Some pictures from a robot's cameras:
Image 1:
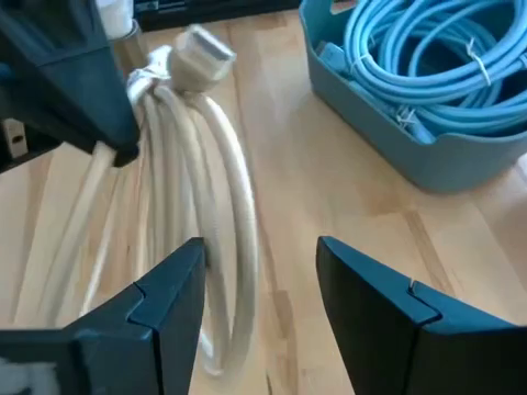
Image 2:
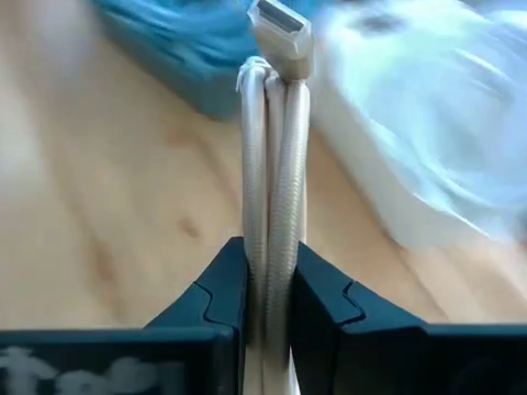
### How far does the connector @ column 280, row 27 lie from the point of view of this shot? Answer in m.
About 0.094 metres.

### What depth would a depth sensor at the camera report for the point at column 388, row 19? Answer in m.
About 0.312 metres.

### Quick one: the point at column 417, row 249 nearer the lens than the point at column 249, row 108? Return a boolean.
False

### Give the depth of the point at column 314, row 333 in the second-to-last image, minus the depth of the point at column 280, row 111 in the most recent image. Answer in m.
0.136 metres.

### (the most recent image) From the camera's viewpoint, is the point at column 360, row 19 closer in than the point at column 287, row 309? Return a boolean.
False

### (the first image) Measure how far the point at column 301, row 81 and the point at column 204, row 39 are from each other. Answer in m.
About 0.271 metres.

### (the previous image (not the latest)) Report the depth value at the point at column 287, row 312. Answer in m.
About 0.245 metres.

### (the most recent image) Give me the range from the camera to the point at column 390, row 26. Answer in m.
About 0.317 metres.

